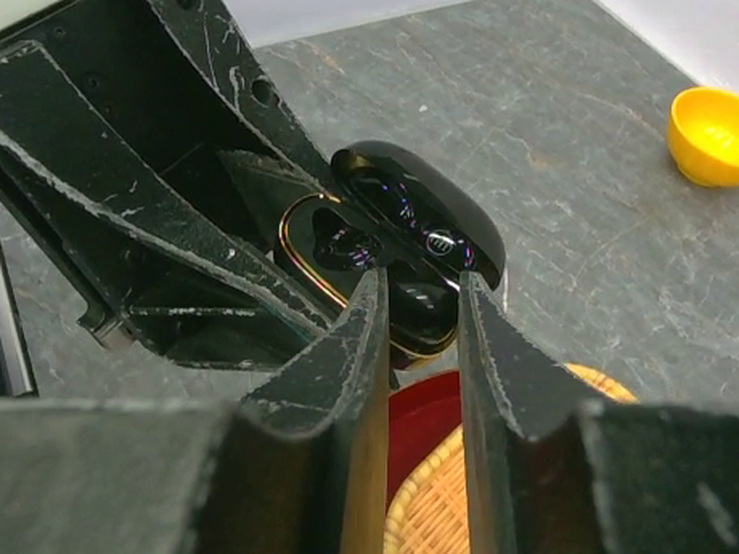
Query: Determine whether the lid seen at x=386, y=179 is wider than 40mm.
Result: no
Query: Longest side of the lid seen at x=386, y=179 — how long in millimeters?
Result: 51
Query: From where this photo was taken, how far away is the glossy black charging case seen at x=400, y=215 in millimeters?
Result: 162
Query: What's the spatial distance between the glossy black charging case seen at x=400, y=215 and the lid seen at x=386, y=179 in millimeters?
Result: 10
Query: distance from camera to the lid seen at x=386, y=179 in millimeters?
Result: 161
